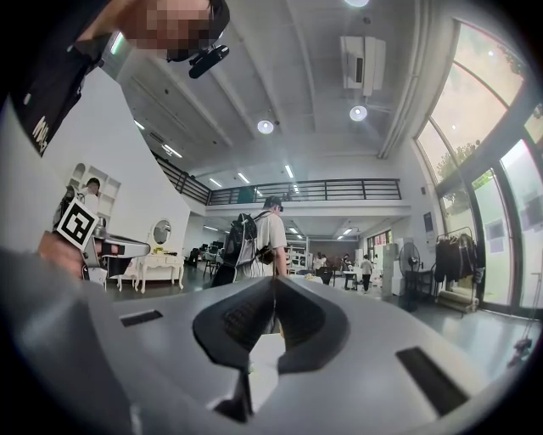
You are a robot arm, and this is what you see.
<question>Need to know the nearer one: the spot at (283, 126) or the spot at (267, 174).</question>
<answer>The spot at (283, 126) sits closer.</answer>
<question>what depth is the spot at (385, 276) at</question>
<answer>I'd estimate 3.45 m.</answer>
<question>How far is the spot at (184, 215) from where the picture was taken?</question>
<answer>Roughly 3.13 m.</answer>
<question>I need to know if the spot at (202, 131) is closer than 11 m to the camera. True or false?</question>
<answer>true</answer>
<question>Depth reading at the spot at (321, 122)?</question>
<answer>That's 4.25 m.</answer>
